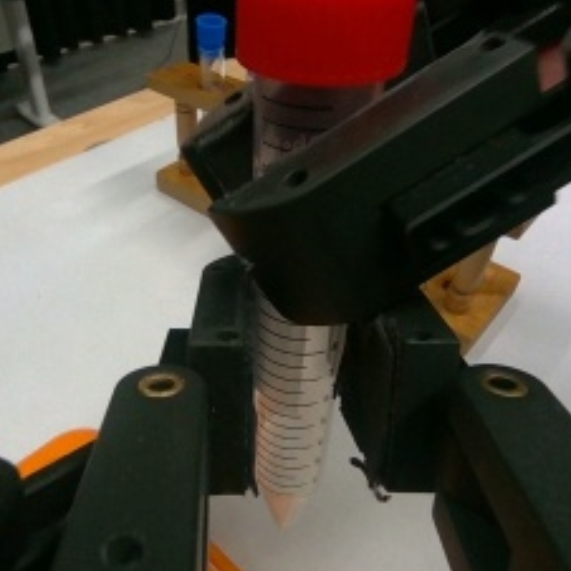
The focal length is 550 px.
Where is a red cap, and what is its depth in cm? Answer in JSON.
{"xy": [324, 26], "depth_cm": 6.0}
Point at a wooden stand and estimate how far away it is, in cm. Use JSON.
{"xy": [175, 82], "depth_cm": 34.0}
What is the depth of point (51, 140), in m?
0.499
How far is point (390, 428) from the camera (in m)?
0.076
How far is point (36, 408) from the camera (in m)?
0.262
